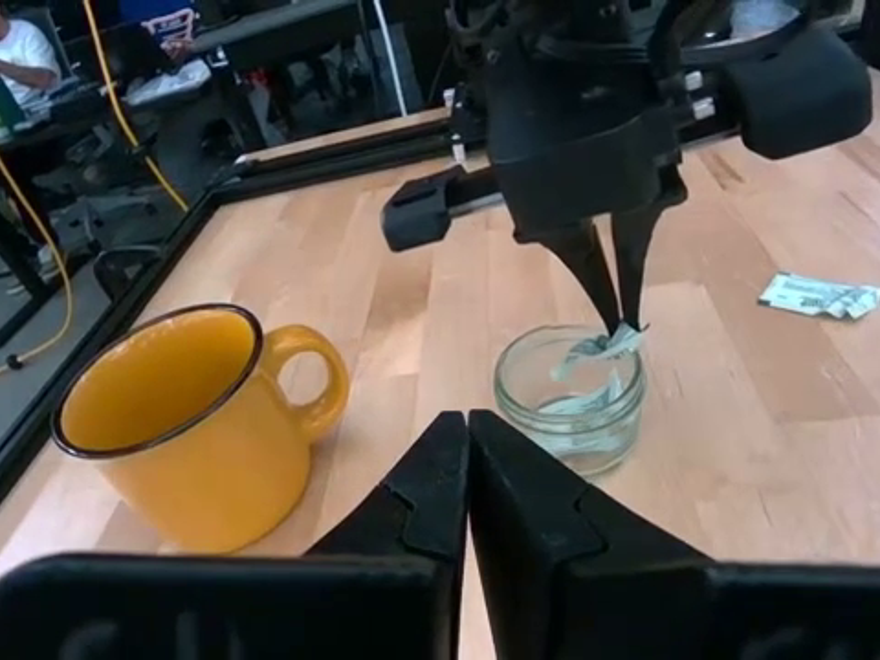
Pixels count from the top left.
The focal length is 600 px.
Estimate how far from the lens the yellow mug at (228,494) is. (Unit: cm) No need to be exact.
I'd say 30 centimeters.
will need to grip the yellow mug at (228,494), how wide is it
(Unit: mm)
That'd be about 133 millimeters.
